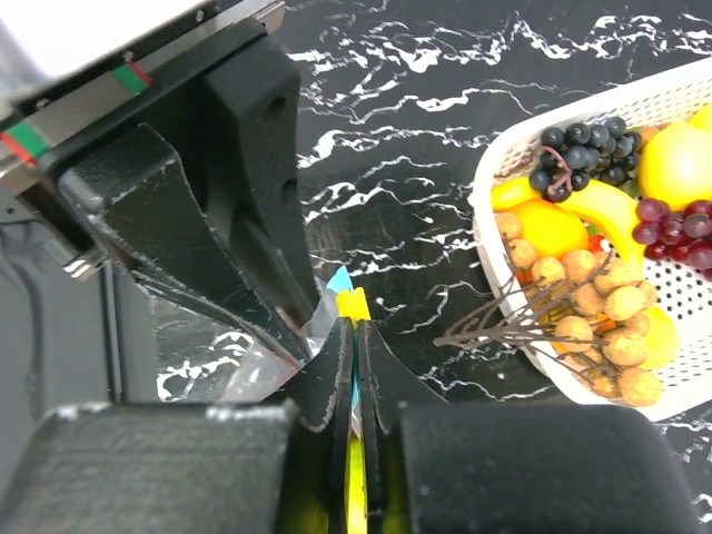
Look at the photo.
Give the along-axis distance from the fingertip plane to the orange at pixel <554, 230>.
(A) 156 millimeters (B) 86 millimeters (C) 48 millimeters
(A) 156 millimeters
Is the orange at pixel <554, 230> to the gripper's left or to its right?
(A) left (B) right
(B) right
